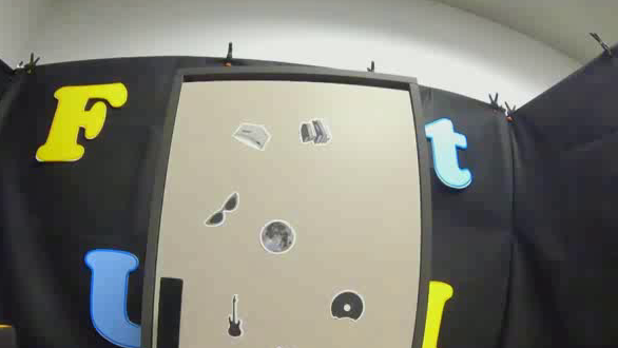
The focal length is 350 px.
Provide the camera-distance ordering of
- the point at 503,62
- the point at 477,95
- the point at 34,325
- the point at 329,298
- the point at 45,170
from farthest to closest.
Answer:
the point at 503,62, the point at 477,95, the point at 45,170, the point at 34,325, the point at 329,298

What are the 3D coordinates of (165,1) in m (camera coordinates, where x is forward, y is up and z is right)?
(1.398, 1.021, -0.652)

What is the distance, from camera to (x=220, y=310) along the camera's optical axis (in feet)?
1.248

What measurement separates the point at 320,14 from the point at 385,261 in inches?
55.30

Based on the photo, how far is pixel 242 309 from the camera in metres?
0.382

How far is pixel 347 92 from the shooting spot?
498 millimetres

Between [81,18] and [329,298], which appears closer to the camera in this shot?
[329,298]

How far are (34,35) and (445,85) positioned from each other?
195.0cm

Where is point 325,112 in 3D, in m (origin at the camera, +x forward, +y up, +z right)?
(0.484, 0.101, 0.025)

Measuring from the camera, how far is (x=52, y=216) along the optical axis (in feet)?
2.540

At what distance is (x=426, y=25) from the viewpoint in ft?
4.947

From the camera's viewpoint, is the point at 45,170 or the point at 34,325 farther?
the point at 45,170

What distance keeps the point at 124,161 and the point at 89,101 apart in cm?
30.7

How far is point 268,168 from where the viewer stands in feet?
1.478

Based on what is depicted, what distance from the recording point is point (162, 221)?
42.1 centimetres

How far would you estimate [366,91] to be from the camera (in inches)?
19.64

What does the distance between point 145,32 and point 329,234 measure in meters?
1.429

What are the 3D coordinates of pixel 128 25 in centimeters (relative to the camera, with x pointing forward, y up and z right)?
(131.5, 84.6, -79.8)

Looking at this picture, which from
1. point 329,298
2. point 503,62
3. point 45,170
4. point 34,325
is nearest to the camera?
point 329,298

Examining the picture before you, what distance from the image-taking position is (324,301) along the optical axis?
388mm

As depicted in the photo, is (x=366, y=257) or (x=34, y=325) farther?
(x=34, y=325)

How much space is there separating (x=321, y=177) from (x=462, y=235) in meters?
0.674

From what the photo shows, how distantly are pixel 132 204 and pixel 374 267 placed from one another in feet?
2.327
